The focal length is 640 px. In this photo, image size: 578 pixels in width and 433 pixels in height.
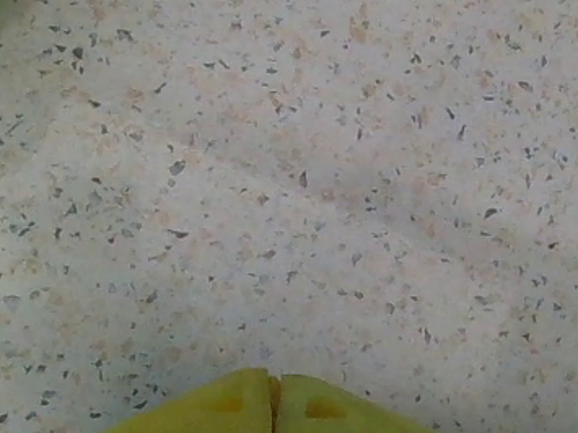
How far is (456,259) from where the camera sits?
184 mm

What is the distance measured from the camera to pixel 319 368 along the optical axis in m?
0.171

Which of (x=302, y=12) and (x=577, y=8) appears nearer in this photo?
(x=302, y=12)

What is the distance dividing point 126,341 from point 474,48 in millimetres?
128

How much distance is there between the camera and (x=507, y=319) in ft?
0.620

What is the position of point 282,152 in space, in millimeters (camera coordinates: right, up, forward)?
(-2, 17, 168)

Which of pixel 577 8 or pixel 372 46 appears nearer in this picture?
pixel 372 46

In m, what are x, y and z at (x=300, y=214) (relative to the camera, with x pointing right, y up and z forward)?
(0.003, 0.001, 0.169)

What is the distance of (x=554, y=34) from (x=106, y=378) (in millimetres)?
163

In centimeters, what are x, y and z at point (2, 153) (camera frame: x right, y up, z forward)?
(-6.8, 1.5, 14.6)

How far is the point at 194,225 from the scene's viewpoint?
160mm

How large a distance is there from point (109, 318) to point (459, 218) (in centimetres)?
10.0

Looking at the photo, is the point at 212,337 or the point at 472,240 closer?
the point at 212,337

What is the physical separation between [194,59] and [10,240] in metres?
0.063

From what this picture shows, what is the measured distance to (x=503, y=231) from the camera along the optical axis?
0.189m

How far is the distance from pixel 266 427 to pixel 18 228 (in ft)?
0.319

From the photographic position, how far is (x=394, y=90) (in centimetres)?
17.8

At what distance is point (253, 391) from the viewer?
0.084m

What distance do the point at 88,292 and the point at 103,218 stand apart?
0.018m

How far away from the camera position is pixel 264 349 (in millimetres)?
166

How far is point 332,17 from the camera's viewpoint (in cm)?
17.2
